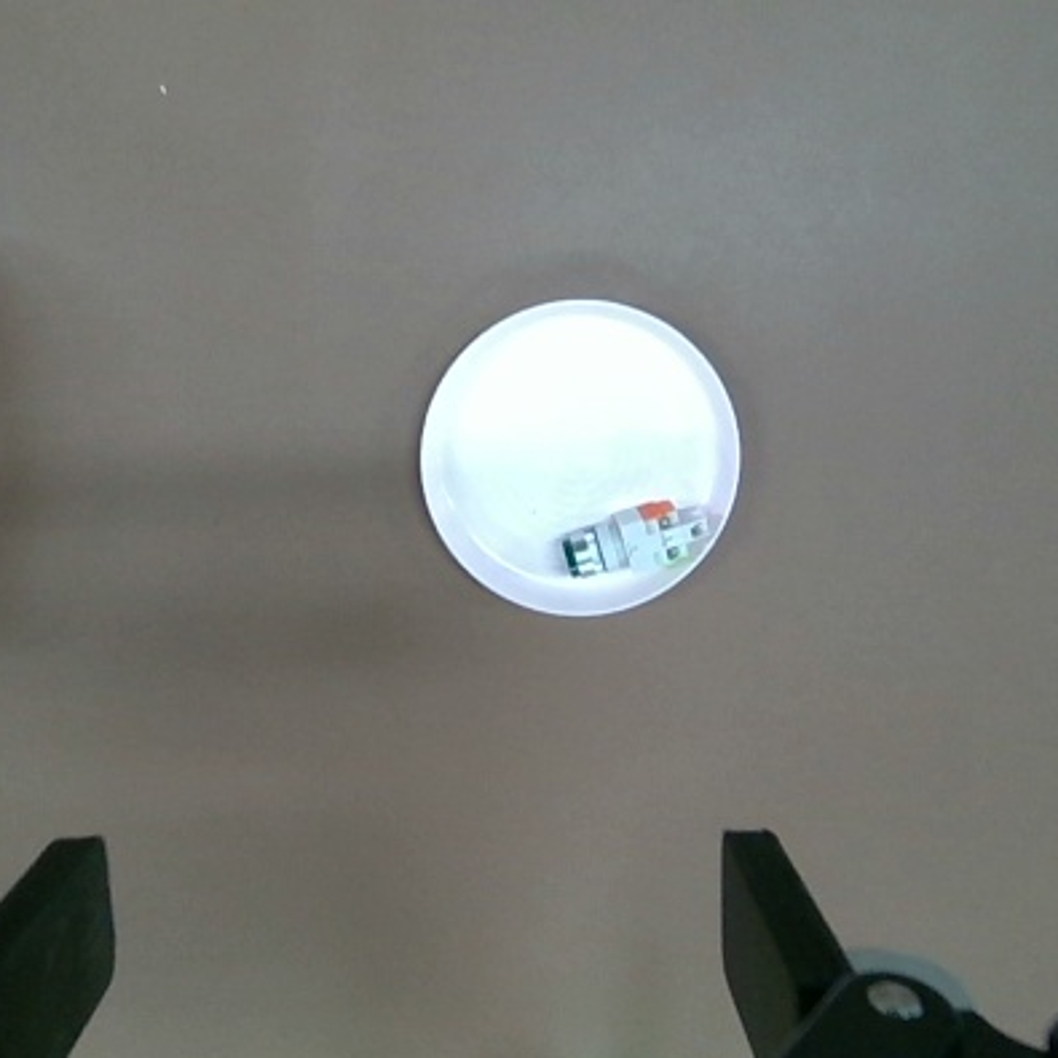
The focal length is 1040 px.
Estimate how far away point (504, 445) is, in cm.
61.5
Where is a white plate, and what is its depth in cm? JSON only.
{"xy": [577, 416], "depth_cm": 61.2}
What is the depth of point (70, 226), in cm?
60.7
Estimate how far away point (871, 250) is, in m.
0.596
